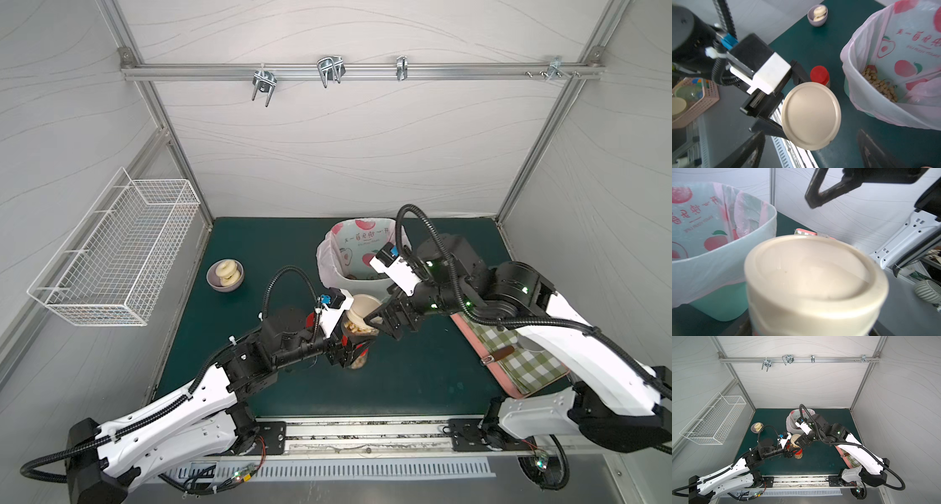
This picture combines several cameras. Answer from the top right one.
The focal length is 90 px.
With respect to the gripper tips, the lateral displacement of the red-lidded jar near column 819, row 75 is 3.4 cm right.
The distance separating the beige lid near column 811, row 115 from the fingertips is 2.6 cm.
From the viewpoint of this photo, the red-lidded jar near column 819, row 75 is 34.3 cm away.
